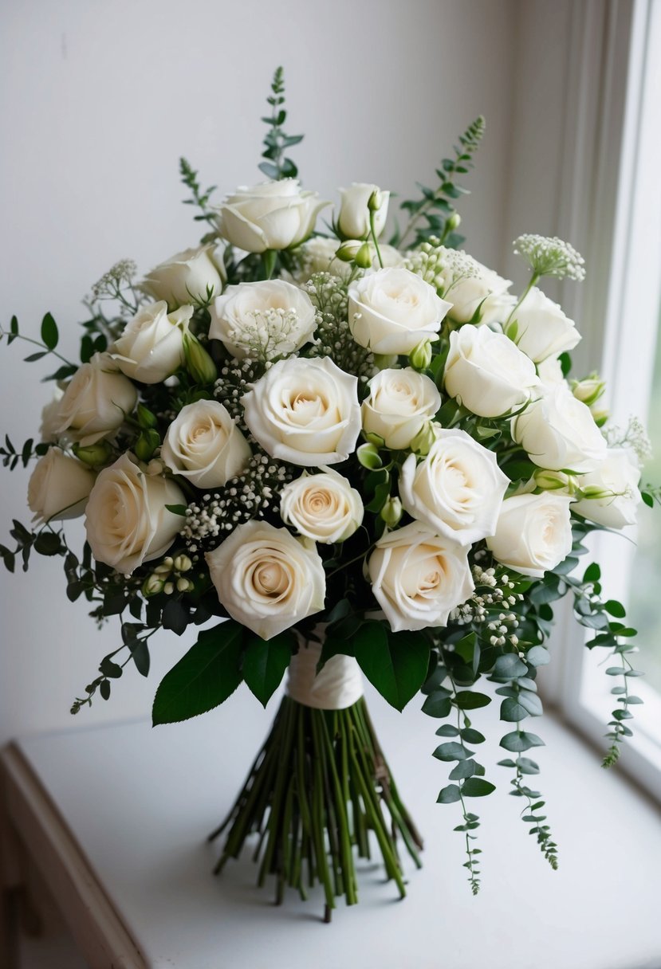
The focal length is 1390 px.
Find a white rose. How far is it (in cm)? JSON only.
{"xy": [266, 578], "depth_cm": 78.6}
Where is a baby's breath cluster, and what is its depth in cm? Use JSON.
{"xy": [234, 503], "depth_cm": 81.8}
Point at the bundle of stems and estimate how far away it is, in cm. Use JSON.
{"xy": [319, 806], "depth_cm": 92.2}
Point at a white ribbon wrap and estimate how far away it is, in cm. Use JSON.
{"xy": [324, 682], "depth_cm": 91.5}
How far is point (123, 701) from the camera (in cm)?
120.6
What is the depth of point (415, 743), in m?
1.151
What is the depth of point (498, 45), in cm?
119.2
